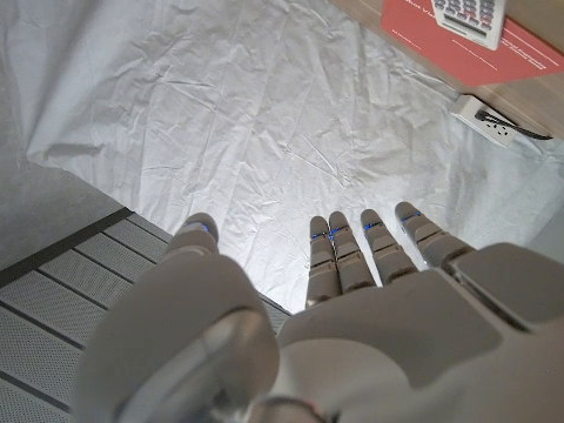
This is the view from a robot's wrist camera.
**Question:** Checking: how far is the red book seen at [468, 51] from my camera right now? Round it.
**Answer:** 11 inches.

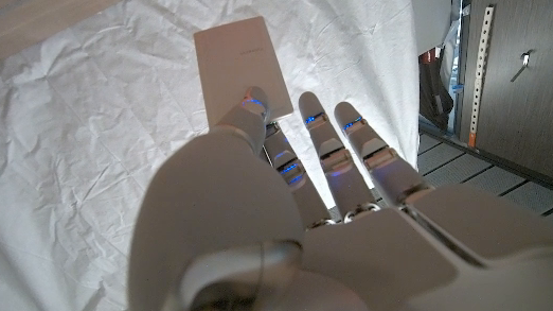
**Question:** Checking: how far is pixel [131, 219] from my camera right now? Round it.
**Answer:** 29 inches.

